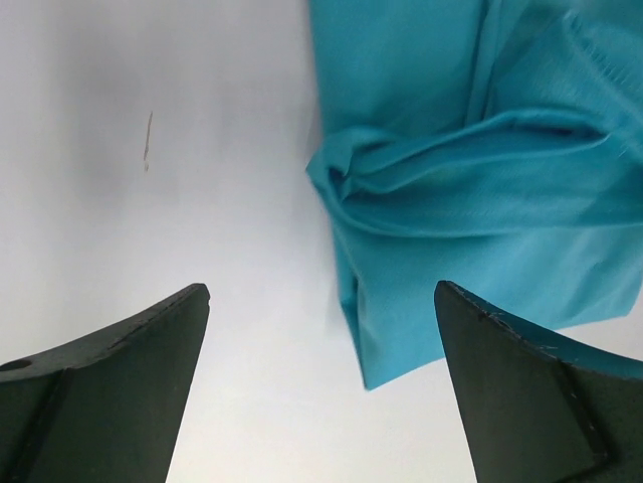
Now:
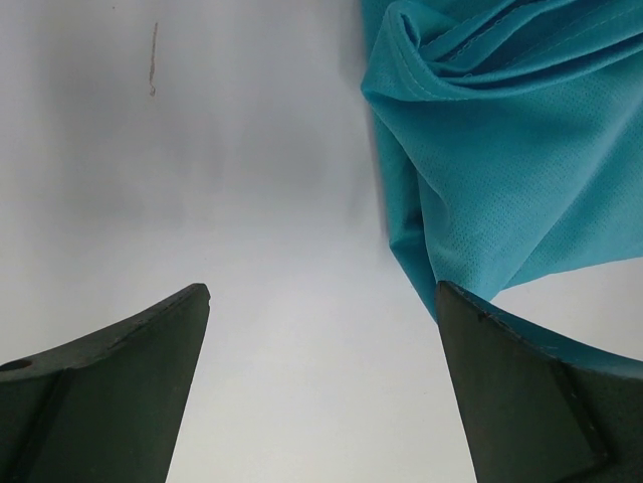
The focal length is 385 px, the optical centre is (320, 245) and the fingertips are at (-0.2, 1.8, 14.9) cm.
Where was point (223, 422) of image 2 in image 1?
[201, 453]
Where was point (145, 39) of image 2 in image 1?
[141, 121]
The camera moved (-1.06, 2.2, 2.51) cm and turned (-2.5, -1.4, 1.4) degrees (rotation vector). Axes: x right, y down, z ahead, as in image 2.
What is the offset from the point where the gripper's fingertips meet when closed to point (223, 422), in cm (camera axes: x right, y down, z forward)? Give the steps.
Same point in image 1: (201, 453)
Lens distortion: small, but the parallax is too slight for a reliable depth
Estimated depth ≈ 21.8 cm
Right of the camera = (x - centre x) × depth / focal length = (223 - 320) × 21.8 / 385 = -5.5 cm
Down from the camera = (y - centre y) × depth / focal length = (422 - 245) × 21.8 / 385 = 10.0 cm
From the fingertips = (right, down, depth) - fingertips = (-5.5, 10.0, 21.8) - (-0.2, 1.8, 14.9) = (-5.3, 8.2, 6.9) cm
If I closed now, would that point be between the fingertips? no
